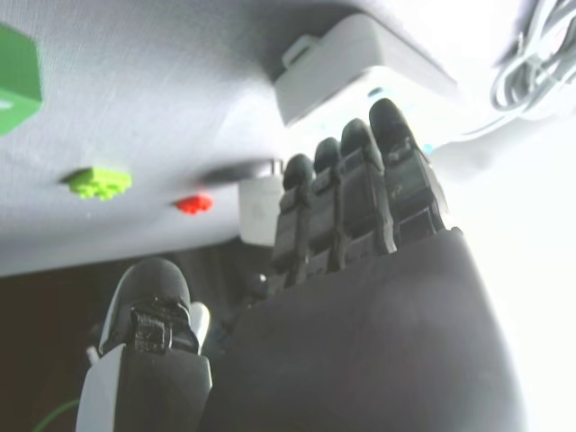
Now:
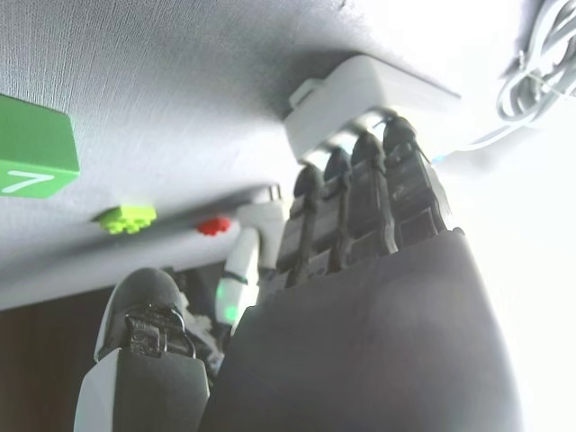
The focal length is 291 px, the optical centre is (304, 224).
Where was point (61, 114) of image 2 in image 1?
[26, 38]
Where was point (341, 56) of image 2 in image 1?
[340, 12]
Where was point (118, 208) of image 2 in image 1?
[90, 169]
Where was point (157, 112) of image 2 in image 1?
[136, 53]
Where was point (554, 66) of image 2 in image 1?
[551, 55]
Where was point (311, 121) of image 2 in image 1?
[305, 81]
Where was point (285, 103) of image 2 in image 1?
[278, 61]
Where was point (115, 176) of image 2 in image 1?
[87, 129]
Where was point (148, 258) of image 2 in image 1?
[123, 235]
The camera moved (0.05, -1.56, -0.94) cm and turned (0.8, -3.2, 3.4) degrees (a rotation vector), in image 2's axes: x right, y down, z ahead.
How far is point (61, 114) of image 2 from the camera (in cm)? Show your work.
In image 1: (26, 38)
Lens distortion: too large to triangulate
Depth ≈ 12.1 cm
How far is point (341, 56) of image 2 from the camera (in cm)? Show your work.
In image 1: (340, 12)
Lens distortion: small
Corrected for the turn = (340, 12) rotated by (-0.8, 3.2, -3.4) degrees = (344, 14)
Shift in y = 14 - 56 = -42 px
Pixels from centre = 14 - 224 = -210 px
Depth = (focal length * move down - pixels from centre * move ahead) / shift = (291 * (-1.56) - (-210) * (-0.94)) / (-42) = (-453.96 - 197.4) / (-42) = -651.36 / (-42) = 15.5 cm
